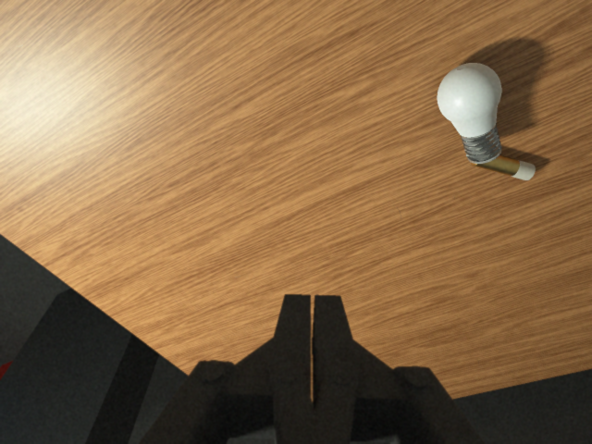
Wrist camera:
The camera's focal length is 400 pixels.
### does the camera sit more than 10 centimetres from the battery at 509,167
Yep.

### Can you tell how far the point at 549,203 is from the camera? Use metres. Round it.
0.36 metres.

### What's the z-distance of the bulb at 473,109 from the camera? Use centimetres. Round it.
27 centimetres.

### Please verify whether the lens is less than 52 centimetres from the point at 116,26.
Yep.

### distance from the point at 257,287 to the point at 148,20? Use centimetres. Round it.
28 centimetres.

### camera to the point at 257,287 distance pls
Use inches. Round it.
18 inches.

